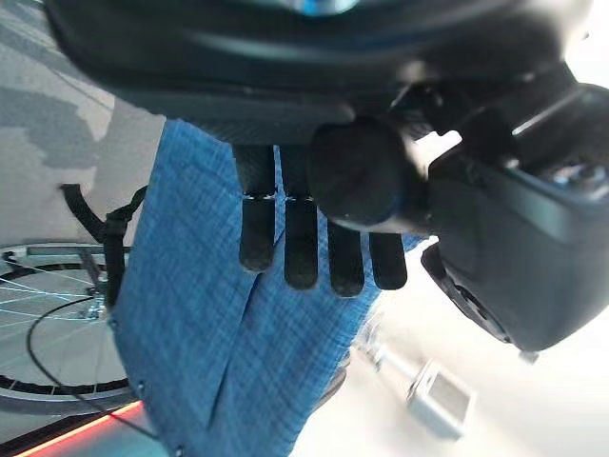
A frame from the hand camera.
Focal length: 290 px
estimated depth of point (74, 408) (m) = 0.40
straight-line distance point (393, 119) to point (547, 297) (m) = 0.05
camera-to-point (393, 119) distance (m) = 0.06
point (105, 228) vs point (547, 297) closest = point (547, 297)
